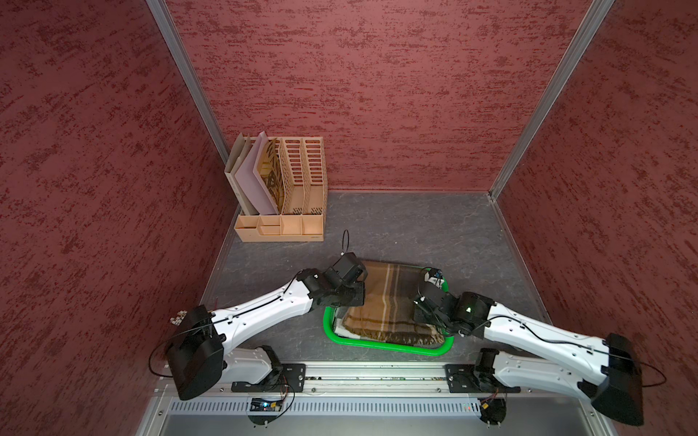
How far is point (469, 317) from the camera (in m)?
0.527
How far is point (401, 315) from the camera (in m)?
0.769
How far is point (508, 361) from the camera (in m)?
0.621
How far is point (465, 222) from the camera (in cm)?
112.0
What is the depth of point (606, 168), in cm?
71.7
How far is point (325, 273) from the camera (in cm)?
63.0
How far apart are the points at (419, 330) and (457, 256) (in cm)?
39.0
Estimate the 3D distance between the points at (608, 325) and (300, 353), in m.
0.863
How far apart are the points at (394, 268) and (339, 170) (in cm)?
53.8
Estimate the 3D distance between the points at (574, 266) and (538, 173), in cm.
35.9
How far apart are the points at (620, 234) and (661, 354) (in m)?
0.278
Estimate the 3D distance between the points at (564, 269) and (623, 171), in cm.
34.4
